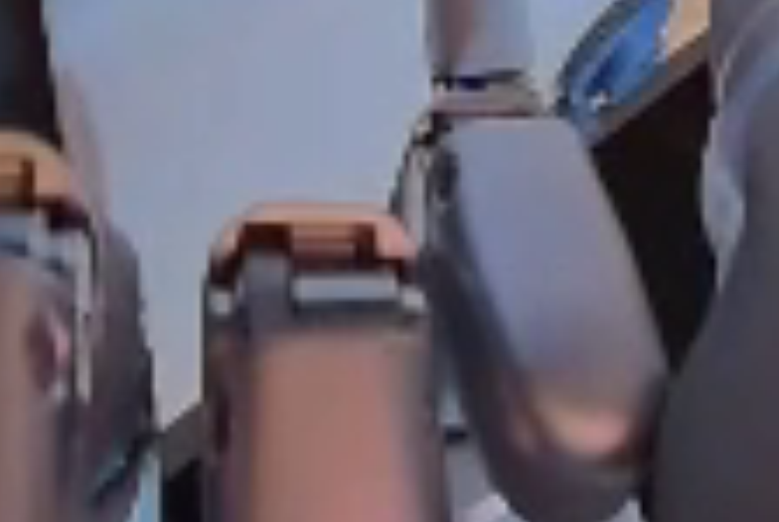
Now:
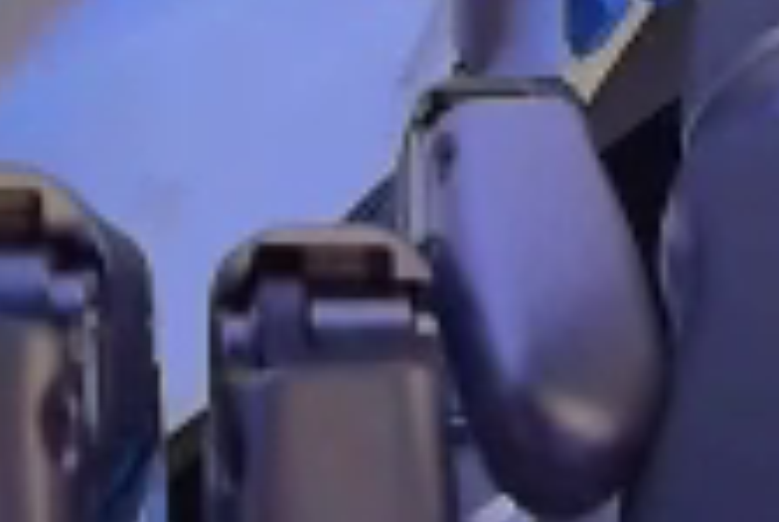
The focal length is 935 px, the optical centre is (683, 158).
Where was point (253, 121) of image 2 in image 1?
out of view
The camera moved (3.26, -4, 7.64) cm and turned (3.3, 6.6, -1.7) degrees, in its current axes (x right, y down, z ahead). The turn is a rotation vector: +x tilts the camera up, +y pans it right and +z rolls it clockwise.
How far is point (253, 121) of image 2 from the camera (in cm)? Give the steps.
Match in image 1: out of view, so can't triangulate
Depth by eye ≈ 20.5 cm
